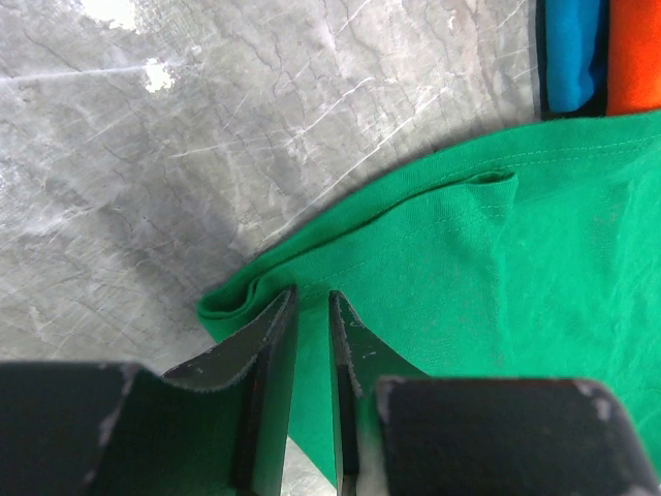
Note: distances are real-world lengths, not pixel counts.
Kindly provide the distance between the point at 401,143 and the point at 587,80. ~8.4 centimeters
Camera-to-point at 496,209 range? ~17.5 centimeters
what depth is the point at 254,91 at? ~12.2 centimeters
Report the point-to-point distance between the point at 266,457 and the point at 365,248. ~9.1 centimeters
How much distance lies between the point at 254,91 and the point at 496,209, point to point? ~11.3 centimeters
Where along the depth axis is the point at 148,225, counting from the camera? ~12.1 centimeters
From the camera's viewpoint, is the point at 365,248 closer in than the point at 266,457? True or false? False
